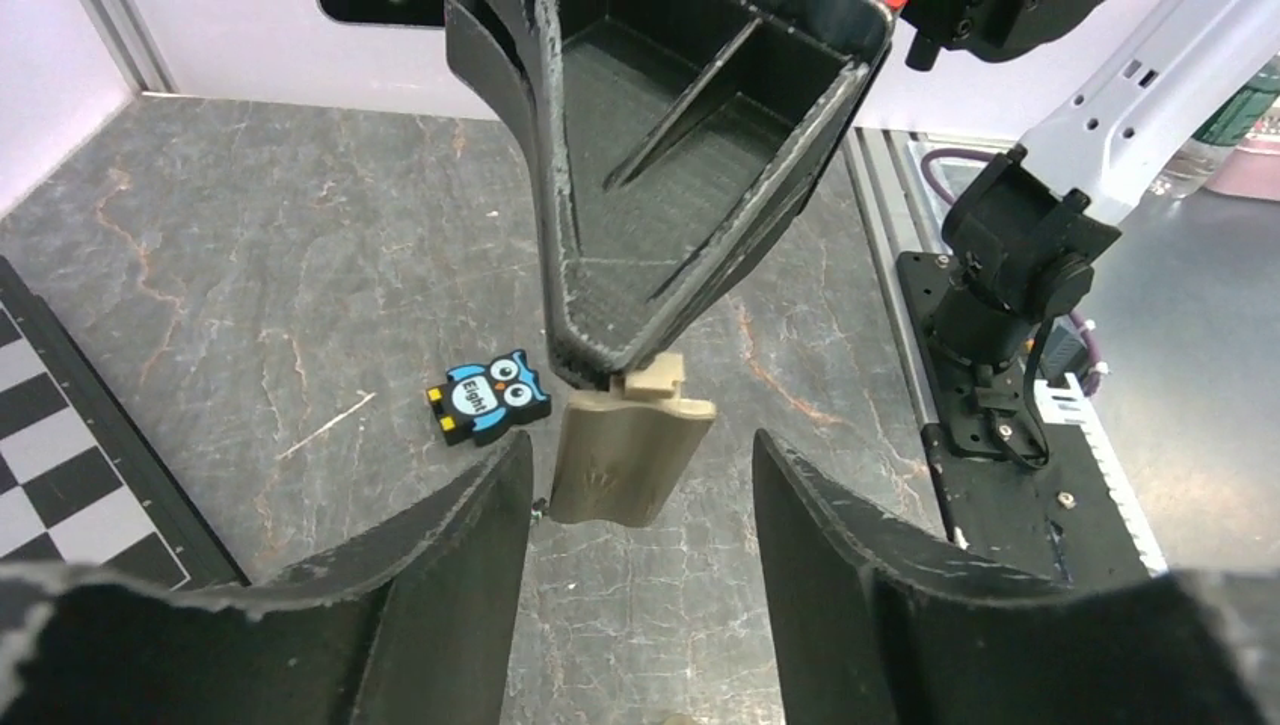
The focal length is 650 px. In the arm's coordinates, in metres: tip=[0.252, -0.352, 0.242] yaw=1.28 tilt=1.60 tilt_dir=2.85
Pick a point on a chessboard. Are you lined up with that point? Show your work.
Chessboard: at (95, 505)
Going straight down, the gripper lands at: (641, 446)
Error right in the picture ≈ -0.273 m
Error up in the picture ≈ 0.080 m, ignoring height (the point only appears below the landing spot because of the viewpoint)
Picture right, in the arm's axes = (cos(yaw), sin(yaw)) = (cos(1.28), sin(1.28)) = (0.287, 0.958)
Picture up, in the arm's axes = (-sin(yaw), cos(yaw)) = (-0.958, 0.287)
Move = error right * picture right + error up * picture up = -0.273 * (0.287, 0.958) + 0.080 * (-0.958, 0.287) = (-0.155, -0.239) m
Target = tip + move = (0.252, -0.352) + (-0.155, -0.239) = (0.097, -0.591) m
Length of the move = sqrt((-0.155)^2 + (-0.239)^2) = 0.285 m
Lined up (within 0.02 m)? 0.285 >= 0.02, so no
